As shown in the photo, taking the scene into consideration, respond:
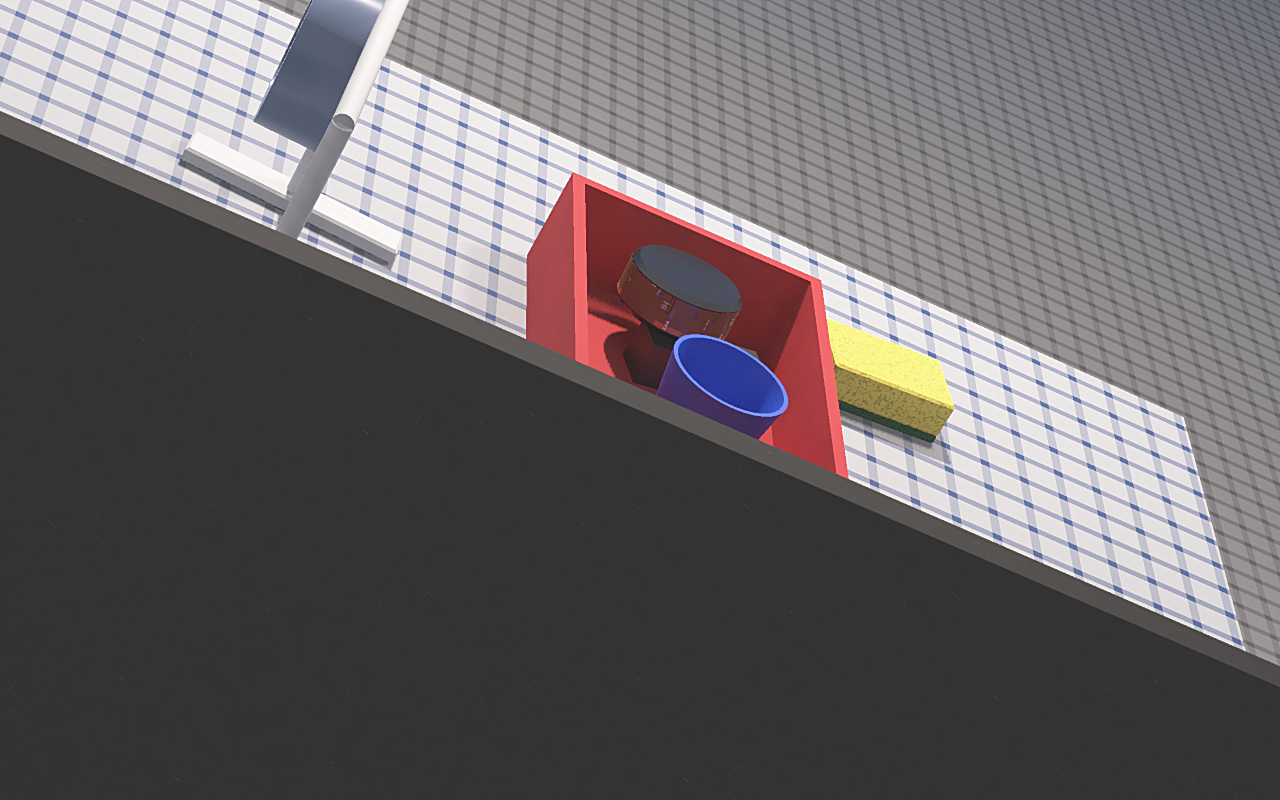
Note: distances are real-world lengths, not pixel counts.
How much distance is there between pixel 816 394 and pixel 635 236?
191mm

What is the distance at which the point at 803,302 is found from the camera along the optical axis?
247.7 cm

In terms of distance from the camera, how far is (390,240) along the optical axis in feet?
7.771

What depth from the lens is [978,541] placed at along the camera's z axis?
1643mm

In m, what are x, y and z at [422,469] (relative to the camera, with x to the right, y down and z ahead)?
(-0.101, 0.032, 1.605)

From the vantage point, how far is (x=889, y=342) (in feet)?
8.395

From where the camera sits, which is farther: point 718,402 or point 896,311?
point 896,311

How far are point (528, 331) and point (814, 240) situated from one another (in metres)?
2.409

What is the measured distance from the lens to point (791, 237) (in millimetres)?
4729

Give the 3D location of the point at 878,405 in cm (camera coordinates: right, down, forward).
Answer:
(17.4, 0.4, 251.3)

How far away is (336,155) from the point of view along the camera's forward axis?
2.019m

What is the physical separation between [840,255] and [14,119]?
3.274 metres

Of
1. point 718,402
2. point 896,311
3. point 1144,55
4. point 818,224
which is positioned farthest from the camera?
point 1144,55

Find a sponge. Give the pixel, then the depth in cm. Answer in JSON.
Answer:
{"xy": [888, 383], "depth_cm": 250.5}

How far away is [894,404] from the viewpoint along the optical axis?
251.4cm

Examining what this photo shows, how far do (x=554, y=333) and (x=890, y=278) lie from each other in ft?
8.234

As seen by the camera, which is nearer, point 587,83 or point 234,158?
point 234,158

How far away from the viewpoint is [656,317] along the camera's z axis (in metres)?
2.380
